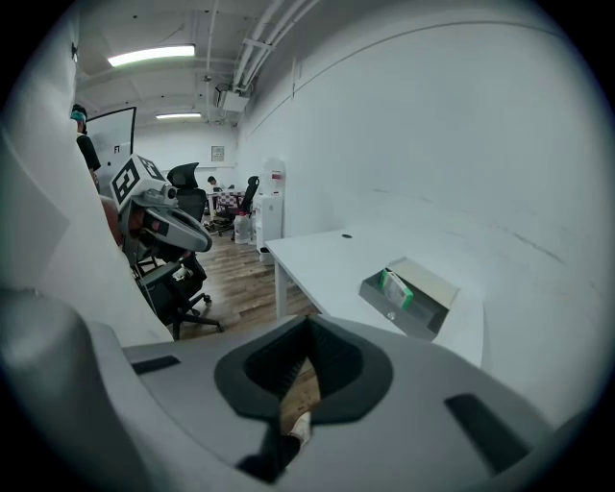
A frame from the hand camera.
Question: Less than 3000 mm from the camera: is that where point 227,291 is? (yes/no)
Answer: Yes.

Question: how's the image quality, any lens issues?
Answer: Strong fisheye distortion with dark corners, a bit soft

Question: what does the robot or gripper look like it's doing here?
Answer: It looks like it's working at a white table, possibly packing or unpacking something there, but one frame doesn't make the task certain.

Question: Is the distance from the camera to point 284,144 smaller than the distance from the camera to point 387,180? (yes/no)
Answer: No.

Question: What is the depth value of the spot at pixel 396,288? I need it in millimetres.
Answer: 363 mm.

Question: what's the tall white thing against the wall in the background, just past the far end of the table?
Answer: It looks like a water dispenser with a big bottle on top.

